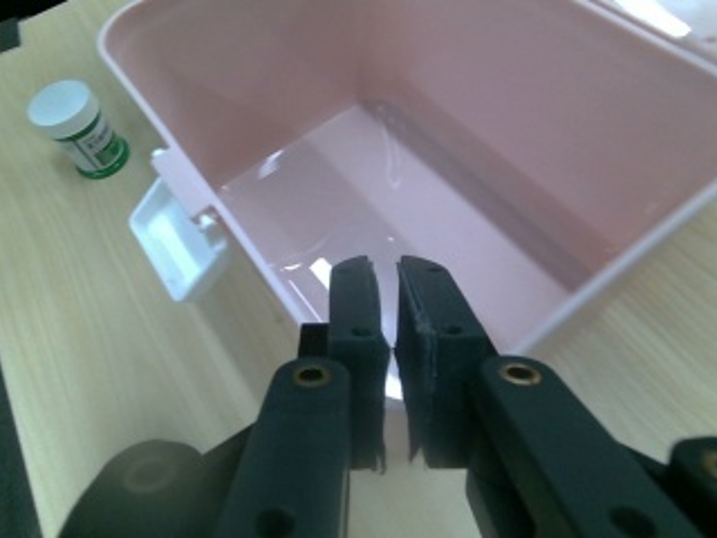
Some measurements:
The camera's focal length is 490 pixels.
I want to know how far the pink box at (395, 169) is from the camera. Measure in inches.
12.2

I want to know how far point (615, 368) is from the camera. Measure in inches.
9.6

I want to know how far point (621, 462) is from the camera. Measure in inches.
2.2

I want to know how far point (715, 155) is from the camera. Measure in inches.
7.6

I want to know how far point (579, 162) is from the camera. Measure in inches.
9.7

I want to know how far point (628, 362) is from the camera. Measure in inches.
9.7

